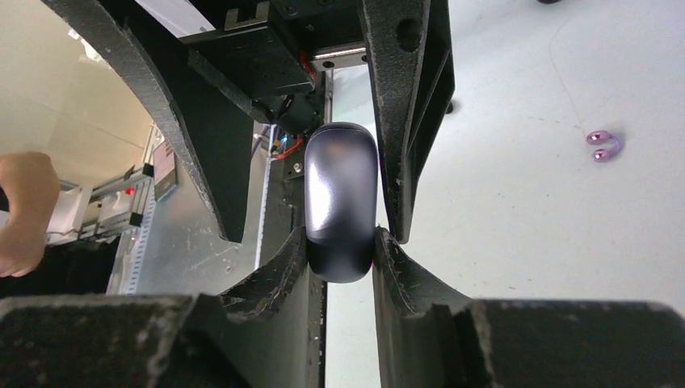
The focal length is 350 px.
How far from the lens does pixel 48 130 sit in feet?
4.088

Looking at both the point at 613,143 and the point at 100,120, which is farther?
the point at 100,120

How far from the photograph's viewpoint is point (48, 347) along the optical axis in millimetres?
31

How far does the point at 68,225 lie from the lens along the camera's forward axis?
0.864m

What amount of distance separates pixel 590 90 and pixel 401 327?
1.303 ft

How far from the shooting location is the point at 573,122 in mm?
354

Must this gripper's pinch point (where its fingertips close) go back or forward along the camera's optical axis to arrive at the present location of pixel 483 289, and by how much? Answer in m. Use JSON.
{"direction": "forward", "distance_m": 0.198}

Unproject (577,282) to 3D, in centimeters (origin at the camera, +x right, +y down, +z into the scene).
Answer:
(20.8, 7.8, 30.7)

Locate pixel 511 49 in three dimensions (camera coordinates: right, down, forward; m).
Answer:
(0.202, -0.177, 0.419)

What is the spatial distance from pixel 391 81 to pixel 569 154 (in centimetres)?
31.3

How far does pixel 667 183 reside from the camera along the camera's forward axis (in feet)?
0.972

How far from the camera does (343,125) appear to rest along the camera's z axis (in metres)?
0.123

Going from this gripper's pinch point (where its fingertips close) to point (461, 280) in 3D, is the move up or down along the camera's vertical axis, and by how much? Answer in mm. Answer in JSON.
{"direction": "down", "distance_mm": 71}

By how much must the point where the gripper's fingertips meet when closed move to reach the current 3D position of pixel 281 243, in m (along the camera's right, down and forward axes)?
(-0.094, 0.054, 0.363)

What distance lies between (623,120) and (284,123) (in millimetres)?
387

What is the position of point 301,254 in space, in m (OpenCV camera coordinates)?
(-0.014, 0.019, 0.112)

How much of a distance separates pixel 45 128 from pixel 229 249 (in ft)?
3.801

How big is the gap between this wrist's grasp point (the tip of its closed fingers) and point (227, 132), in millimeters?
75

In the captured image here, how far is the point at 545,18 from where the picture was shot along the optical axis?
40.7 centimetres

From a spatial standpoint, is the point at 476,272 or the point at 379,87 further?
the point at 476,272

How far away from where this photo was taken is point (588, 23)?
0.379 meters

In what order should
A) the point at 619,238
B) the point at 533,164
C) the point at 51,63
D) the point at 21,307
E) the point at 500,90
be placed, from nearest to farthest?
the point at 21,307 → the point at 619,238 → the point at 533,164 → the point at 500,90 → the point at 51,63

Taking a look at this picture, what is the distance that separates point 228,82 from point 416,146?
0.320 feet

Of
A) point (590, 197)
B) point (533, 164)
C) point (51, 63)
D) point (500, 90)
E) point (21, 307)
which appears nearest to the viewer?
point (21, 307)

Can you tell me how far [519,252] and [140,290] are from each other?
26.77 inches

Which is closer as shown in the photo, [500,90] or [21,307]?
[21,307]

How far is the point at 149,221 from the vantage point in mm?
752
